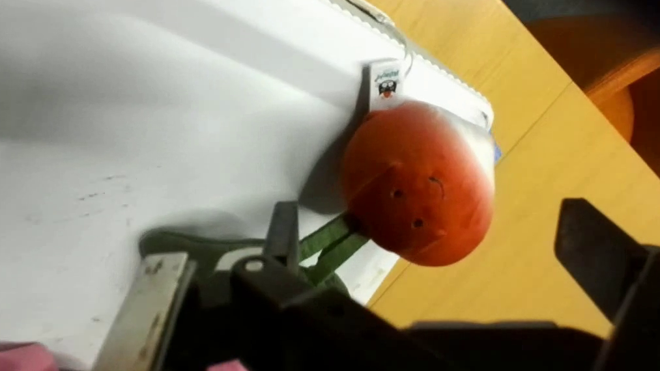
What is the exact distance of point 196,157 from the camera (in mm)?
236

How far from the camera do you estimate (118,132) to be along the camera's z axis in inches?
8.46

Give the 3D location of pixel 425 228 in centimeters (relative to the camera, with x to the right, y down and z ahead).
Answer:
(4.4, 2.0, 22.0)

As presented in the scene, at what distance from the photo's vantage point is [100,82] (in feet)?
0.66

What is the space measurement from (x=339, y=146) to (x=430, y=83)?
60 millimetres

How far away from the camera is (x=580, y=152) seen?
563 mm

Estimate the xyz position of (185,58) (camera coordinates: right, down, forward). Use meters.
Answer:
(-0.063, -0.056, 0.209)

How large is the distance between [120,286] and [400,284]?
1.274 feet

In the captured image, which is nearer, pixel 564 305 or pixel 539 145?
pixel 539 145

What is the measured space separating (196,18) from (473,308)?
0.59m

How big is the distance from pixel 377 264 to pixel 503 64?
0.27 m

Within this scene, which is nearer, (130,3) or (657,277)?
(657,277)

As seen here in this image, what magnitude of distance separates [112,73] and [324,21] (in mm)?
95

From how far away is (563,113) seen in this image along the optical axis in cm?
51.8

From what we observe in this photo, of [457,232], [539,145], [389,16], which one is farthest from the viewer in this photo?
[539,145]

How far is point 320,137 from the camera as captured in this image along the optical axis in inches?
10.01

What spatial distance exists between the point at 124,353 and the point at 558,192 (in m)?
0.59

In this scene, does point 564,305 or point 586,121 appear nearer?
point 586,121

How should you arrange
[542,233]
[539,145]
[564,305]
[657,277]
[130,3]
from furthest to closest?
1. [564,305]
2. [542,233]
3. [539,145]
4. [130,3]
5. [657,277]

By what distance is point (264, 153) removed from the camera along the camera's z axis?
0.25 metres

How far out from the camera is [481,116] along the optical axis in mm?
278

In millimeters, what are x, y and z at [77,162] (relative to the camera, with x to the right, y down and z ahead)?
(-112, -10, 215)

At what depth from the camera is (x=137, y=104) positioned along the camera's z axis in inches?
8.34
